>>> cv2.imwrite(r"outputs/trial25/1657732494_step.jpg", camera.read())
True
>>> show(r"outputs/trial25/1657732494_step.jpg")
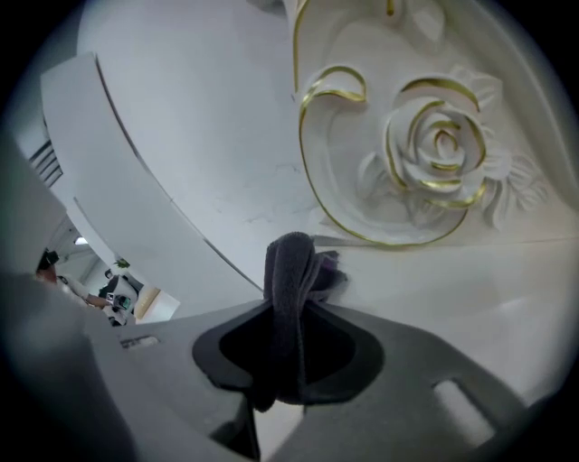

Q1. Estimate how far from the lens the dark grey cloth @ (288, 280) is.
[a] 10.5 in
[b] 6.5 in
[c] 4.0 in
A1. [c]

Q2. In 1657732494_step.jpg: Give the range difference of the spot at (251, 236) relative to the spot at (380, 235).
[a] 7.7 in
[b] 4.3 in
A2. [a]

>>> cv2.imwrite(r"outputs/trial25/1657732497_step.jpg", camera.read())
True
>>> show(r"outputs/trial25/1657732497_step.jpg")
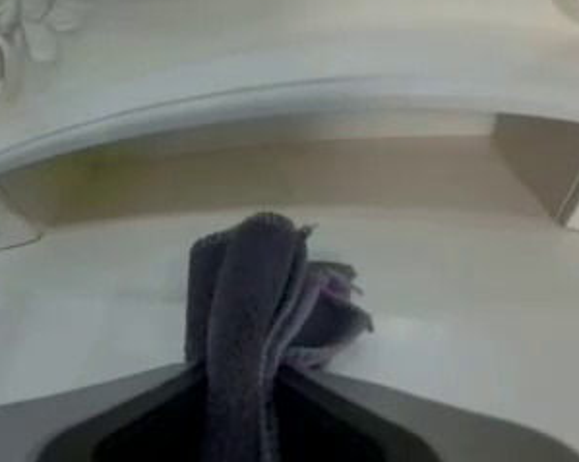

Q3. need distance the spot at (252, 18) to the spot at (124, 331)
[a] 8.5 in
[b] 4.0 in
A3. [a]

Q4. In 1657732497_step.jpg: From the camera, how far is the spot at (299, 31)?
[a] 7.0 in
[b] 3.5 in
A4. [a]

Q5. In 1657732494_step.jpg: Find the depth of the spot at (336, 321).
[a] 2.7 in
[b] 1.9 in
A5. [a]

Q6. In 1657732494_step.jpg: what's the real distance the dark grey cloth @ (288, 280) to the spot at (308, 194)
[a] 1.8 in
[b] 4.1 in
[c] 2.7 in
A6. [b]

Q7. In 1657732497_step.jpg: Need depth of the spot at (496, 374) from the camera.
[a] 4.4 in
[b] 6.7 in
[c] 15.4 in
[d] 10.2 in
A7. [a]

